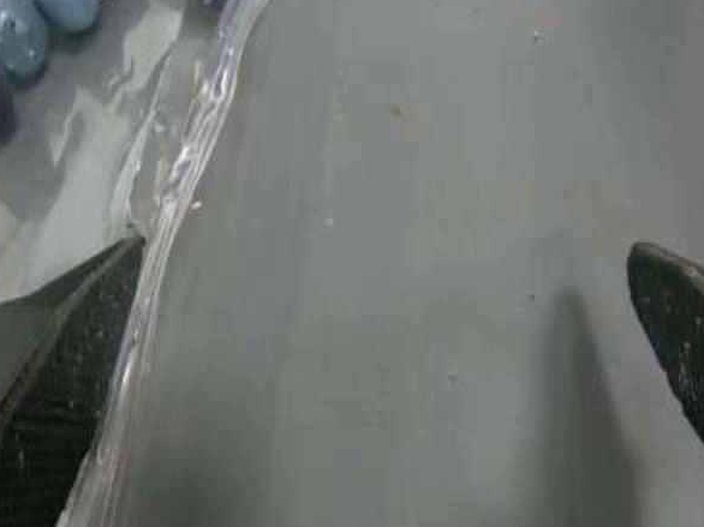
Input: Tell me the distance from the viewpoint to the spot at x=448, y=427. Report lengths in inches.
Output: 4.8 inches
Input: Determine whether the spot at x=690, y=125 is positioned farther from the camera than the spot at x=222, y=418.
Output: yes
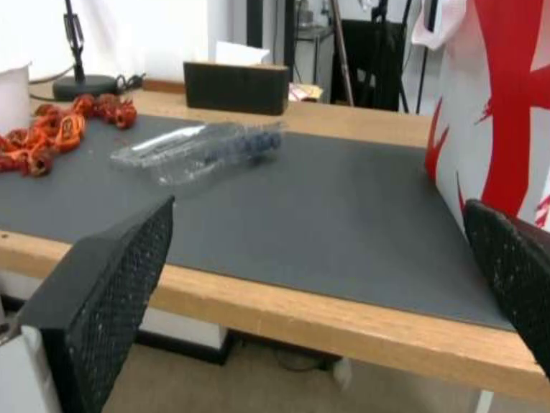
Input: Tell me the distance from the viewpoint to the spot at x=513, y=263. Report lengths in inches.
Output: 3.6 inches
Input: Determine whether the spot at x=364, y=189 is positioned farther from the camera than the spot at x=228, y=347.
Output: no
